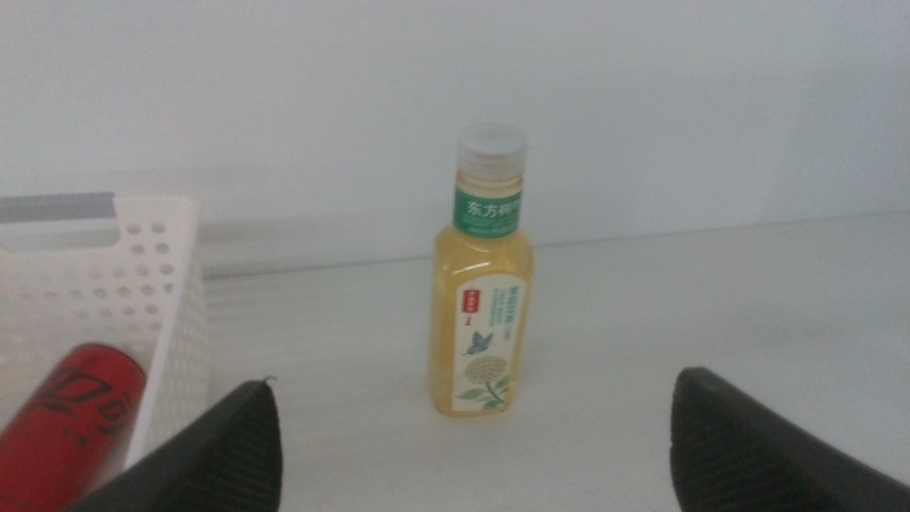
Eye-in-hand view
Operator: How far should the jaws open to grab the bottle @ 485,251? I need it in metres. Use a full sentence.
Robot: Edge to edge, the bottle @ 485,251 spans 0.061 meters.
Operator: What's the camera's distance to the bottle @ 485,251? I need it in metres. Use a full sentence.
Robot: The bottle @ 485,251 sits 0.386 meters from the camera.
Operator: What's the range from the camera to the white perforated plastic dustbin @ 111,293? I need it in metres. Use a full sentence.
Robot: In camera coordinates, the white perforated plastic dustbin @ 111,293 has a depth of 0.435 meters.
